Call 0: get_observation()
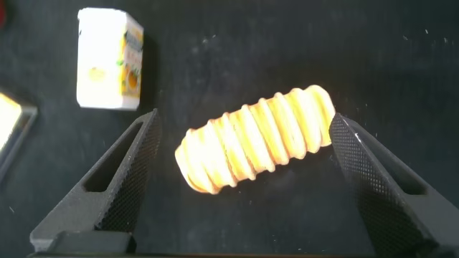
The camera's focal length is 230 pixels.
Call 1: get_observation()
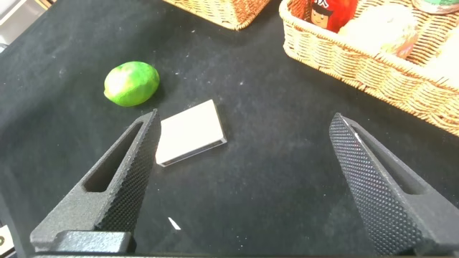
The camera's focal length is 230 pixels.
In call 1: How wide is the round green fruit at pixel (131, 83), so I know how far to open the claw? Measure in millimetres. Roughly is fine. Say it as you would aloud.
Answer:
eighty millimetres
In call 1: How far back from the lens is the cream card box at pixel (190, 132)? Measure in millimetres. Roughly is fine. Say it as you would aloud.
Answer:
three hundred twelve millimetres
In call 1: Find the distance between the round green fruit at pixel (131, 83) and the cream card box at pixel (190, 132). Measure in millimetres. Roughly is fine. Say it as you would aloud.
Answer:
one hundred seventeen millimetres
